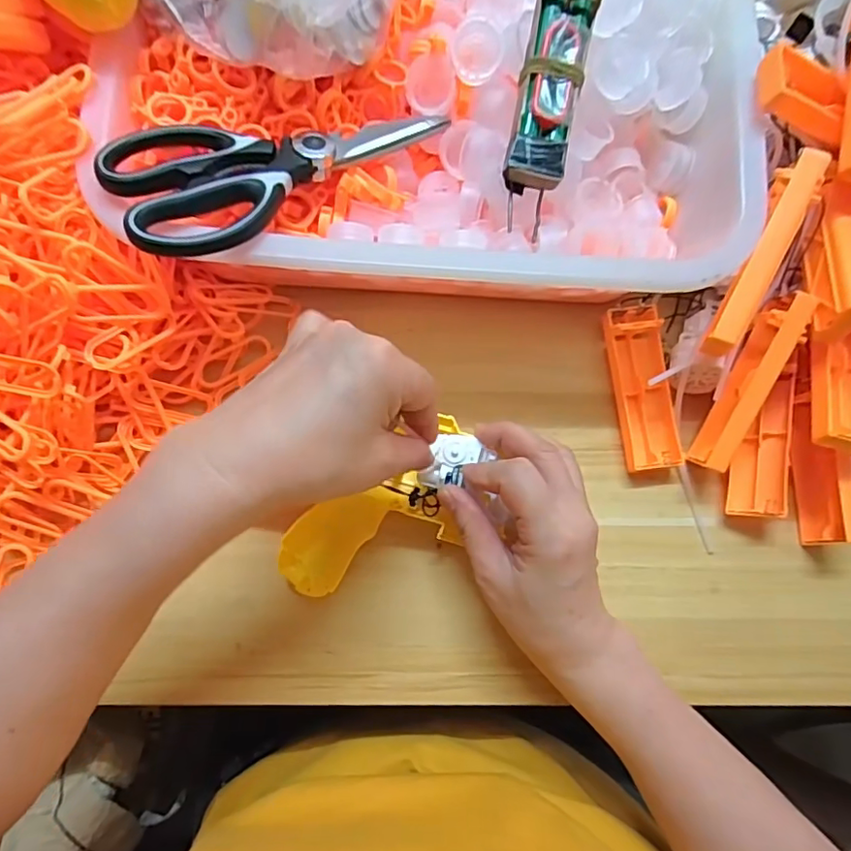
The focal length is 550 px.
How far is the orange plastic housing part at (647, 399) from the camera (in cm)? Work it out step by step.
Opposite edges: (630, 305), (656, 471)
Physical span ≈ 11.1 cm
Span in the image = √((656 − 630)² + (471 − 305)²) = 168 px
Distance = focal length × physical span / span in the image = 550 × 11.1 / 168 = 36.3 cm
